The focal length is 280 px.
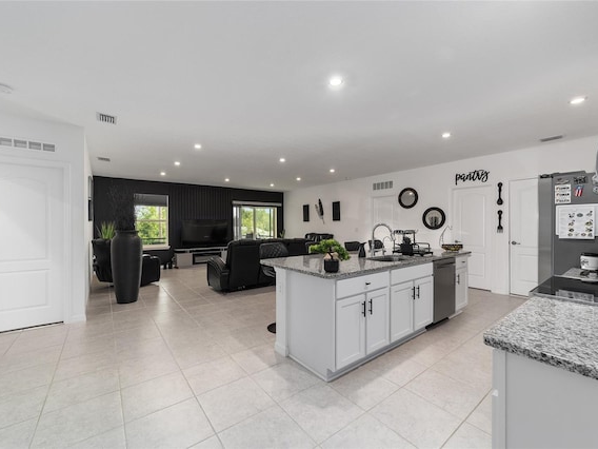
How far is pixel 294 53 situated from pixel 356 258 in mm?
2113

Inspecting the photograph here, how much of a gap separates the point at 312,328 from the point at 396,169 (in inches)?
202

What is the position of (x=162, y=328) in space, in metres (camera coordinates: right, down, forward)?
(-1.68, 1.28, 3.41)

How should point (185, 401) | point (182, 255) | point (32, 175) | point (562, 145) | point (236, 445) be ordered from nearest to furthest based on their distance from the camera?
point (236, 445) → point (185, 401) → point (32, 175) → point (562, 145) → point (182, 255)

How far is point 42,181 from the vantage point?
11.3 feet

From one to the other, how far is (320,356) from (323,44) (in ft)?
7.94

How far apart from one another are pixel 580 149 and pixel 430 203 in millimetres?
2448

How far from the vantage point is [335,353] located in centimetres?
222

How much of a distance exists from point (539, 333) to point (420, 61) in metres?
2.06

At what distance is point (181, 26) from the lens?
1.79 m

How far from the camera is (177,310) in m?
4.11

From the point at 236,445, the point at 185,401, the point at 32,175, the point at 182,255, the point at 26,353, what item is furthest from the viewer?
the point at 182,255

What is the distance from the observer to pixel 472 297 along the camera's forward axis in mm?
4820

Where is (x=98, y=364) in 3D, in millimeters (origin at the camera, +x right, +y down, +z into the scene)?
(-1852, 1288, 2548)

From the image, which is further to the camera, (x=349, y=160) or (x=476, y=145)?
(x=349, y=160)

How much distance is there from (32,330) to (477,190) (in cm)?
730

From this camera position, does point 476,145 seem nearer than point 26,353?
No

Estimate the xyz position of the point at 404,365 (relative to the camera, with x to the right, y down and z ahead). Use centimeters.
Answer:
(97, 128, 253)

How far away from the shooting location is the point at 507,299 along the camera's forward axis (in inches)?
185

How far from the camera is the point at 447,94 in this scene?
108 inches

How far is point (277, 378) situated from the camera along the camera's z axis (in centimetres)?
232

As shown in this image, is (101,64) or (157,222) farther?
(157,222)

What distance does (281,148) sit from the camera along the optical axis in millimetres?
4729
